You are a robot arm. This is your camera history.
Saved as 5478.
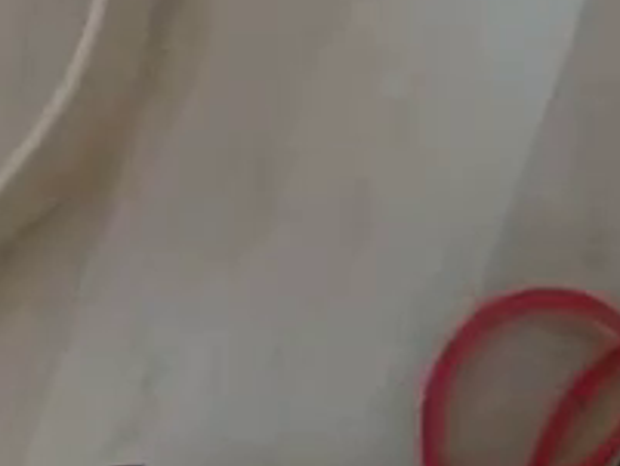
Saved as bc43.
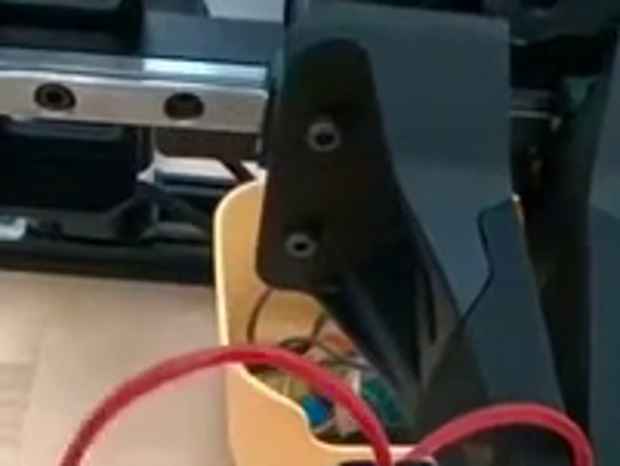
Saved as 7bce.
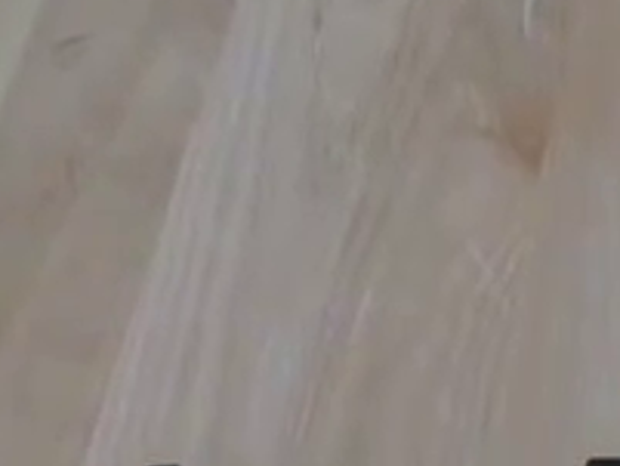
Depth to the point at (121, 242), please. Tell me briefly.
9.9 inches, roughly.
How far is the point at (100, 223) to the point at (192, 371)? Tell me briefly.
About 1.7 inches, straight-line.
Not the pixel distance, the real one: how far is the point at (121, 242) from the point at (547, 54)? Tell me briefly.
I'd say 5.3 inches.
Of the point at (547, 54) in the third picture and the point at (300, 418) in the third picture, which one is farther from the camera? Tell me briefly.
I'd go with the point at (547, 54) in the third picture.
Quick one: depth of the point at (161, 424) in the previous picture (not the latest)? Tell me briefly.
It's 17.4 inches away.
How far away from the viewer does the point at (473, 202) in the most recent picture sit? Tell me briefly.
The camera is 10.8 inches from the point at (473, 202) in the most recent picture.
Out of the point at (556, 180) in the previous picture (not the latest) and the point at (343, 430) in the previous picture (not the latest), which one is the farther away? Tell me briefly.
I'd go with the point at (343, 430) in the previous picture (not the latest).
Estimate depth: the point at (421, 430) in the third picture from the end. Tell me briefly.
It's roughly 4.5 inches from the lens.
